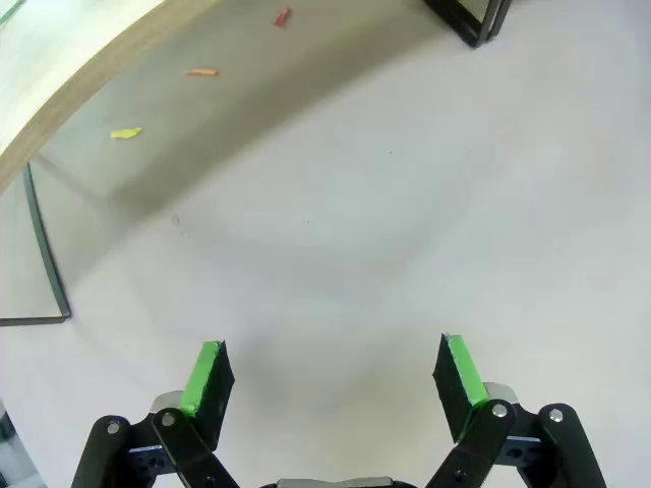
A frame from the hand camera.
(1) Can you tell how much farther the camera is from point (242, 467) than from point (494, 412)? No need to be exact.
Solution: approximately 145 mm
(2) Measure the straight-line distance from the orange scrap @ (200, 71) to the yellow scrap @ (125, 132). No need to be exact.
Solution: approximately 81 mm
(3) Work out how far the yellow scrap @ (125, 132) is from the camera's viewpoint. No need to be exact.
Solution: approximately 266 mm
